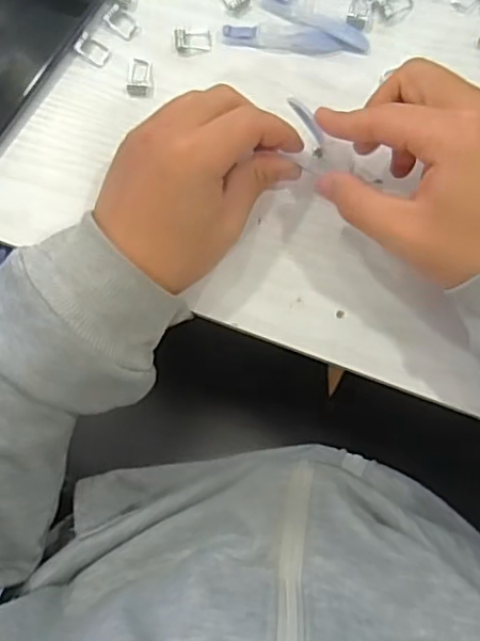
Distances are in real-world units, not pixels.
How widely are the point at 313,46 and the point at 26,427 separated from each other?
0.293 m

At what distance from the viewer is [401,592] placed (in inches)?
15.54

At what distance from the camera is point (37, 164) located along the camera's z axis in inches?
16.19

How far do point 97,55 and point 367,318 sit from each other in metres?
0.246

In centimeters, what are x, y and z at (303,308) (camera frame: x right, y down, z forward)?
(3.8, -0.8, 38.9)

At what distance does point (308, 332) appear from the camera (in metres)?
0.387

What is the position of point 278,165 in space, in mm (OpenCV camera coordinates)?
(23, -93, 376)

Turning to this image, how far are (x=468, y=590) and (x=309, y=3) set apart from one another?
0.375m

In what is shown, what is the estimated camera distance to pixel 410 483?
0.466 meters

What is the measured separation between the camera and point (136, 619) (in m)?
0.362

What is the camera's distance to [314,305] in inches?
15.31

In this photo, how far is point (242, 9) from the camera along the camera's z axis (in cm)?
41.0

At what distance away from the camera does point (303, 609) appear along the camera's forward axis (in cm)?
37.5

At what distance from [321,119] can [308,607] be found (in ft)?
0.918

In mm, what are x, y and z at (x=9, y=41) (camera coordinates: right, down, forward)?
(-154, -188, 412)

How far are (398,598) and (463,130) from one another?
0.274m

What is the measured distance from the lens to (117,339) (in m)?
0.355
